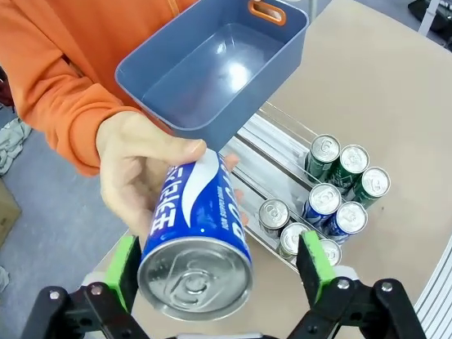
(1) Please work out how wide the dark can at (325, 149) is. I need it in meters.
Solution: Something like 0.045 meters.
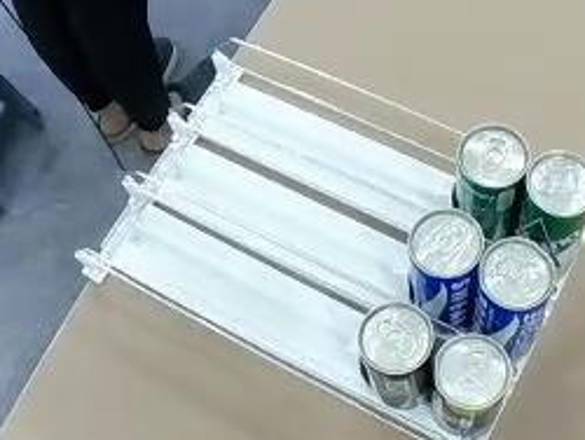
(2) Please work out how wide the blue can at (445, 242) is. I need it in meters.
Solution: Something like 0.044 meters.
